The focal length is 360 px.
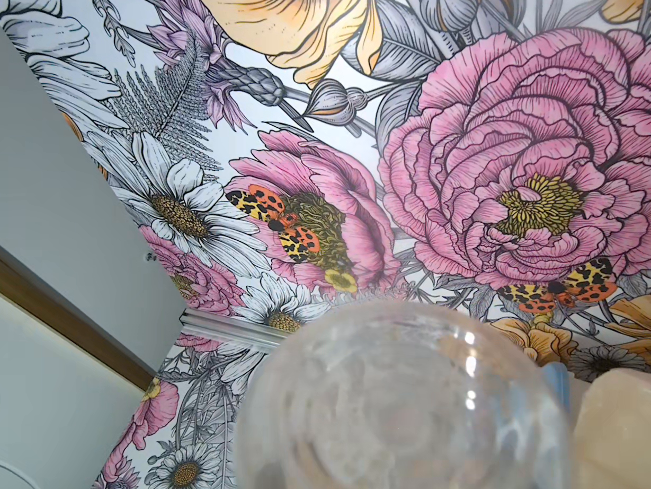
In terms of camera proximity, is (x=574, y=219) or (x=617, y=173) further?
(x=574, y=219)

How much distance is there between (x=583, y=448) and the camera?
24.3 cm

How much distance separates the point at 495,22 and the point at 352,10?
0.398 ft

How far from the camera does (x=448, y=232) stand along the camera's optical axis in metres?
0.455

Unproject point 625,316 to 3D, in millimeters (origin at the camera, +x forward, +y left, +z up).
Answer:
(443, -436, -96)

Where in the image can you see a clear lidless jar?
(408, 429)

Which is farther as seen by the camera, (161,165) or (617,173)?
(161,165)

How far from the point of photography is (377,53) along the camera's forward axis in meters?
0.335

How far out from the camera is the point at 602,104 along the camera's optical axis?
0.935 ft

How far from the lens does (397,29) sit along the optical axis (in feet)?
1.029

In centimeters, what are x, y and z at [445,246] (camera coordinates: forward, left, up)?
(47.6, -16.9, -0.4)

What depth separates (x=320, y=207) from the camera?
50.9 centimetres

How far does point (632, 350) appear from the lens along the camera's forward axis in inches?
19.28

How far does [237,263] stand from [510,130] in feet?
1.684

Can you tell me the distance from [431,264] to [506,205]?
14.9 cm

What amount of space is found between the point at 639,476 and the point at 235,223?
0.565 metres

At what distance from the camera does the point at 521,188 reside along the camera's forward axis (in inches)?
14.61

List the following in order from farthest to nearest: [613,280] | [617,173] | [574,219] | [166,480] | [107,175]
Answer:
[166,480]
[107,175]
[613,280]
[574,219]
[617,173]
